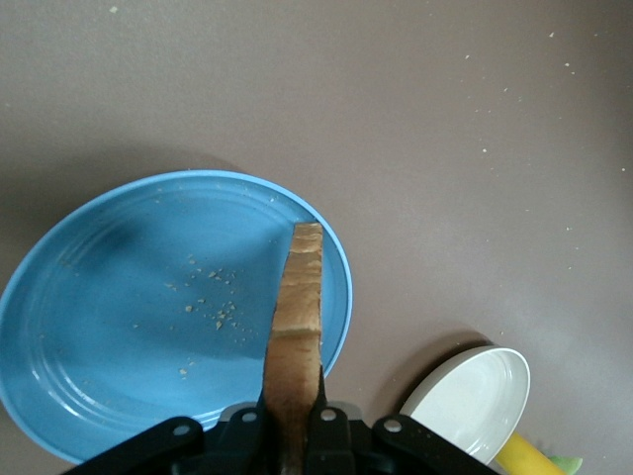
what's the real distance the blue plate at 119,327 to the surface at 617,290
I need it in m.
0.601
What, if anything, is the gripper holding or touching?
The gripper is holding a light brown piece that looks like a slice of bread.
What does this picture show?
It shows a black gripper with a bread-like slice over a blue plate, near a small white dish on a brownish-grey surface.
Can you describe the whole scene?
A blue plate with crumbs on it sits on a plain brownish-grey surface, with a light brown piece that looks like bread held above it. A small white dish is at the lower right, with something yellow and green partly visible beside it. More small crumbs are scattered over the surface.
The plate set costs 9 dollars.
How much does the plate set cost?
The plate set costs 9 dollars.
